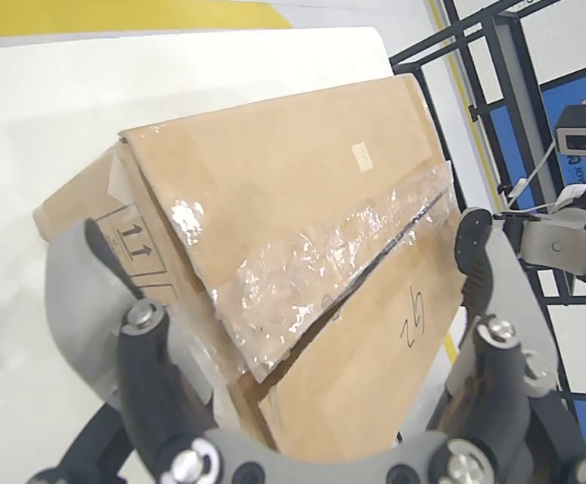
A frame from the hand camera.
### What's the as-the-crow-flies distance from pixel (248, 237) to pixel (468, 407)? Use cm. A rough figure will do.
12 centimeters

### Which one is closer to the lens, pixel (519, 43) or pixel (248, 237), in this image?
pixel (248, 237)

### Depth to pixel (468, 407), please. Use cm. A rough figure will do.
7 centimeters

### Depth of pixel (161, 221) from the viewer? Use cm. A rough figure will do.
15 centimeters

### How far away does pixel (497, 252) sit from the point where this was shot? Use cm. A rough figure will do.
11 centimeters

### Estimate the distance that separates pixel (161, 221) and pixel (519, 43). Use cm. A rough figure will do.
124 centimeters

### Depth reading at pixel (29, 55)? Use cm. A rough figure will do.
27 centimeters

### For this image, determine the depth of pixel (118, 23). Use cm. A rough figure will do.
96 centimeters

